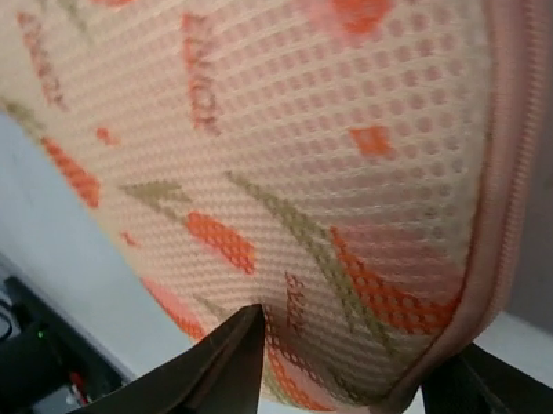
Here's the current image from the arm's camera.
The image puts the bag @ (283, 90) at a depth of 10 cm.
Measured left/right from the fingertips, the bag @ (283, 90) sits 1 cm left.
